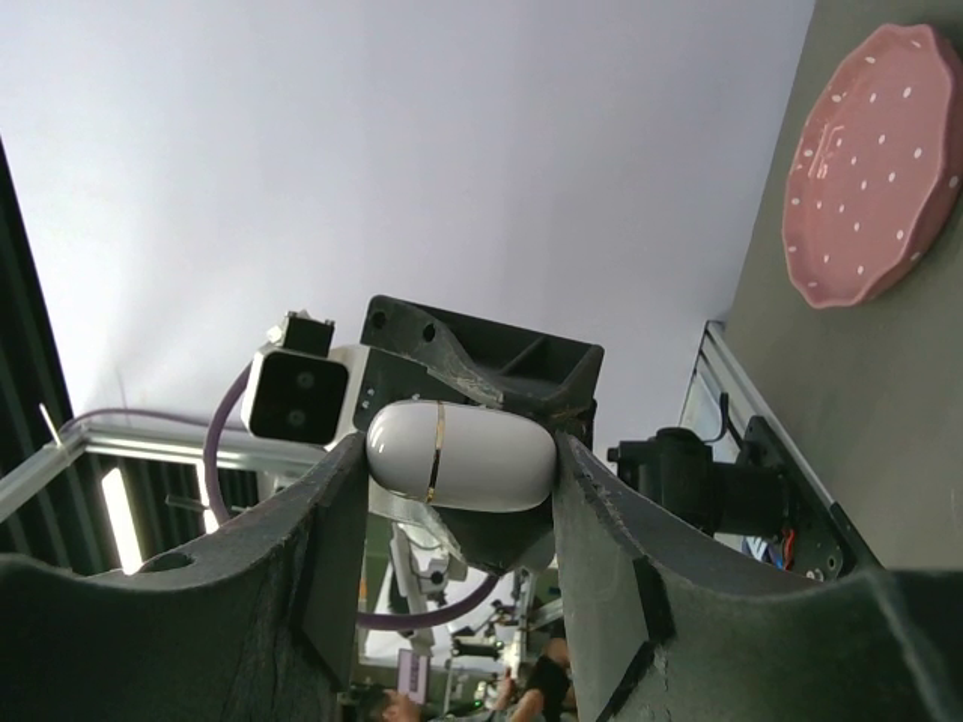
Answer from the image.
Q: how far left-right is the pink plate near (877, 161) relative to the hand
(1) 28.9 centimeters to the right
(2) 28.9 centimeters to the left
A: 1
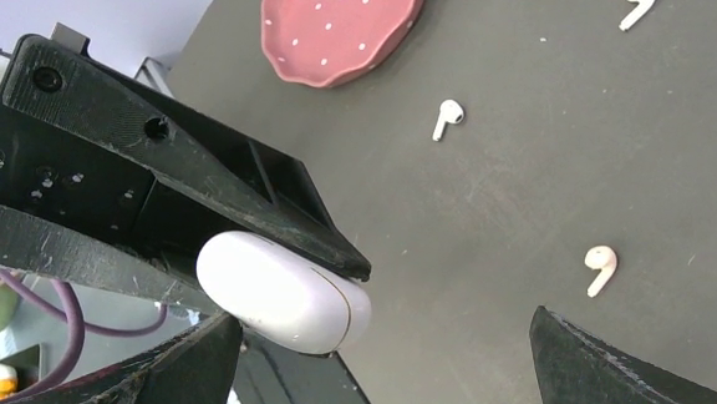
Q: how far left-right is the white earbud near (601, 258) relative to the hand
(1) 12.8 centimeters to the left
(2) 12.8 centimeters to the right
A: 2
